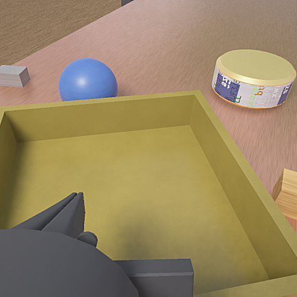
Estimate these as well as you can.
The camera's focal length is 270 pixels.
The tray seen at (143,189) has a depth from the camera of 20.3 cm.
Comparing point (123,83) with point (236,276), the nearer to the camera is point (236,276).
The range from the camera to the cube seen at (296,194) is 17.9 cm.
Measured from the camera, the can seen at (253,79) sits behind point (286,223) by 12.7 cm.
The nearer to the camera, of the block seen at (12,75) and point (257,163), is point (257,163).
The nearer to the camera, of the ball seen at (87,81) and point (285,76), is the ball seen at (87,81).
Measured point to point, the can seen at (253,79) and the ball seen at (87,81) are 16.4 cm apart.
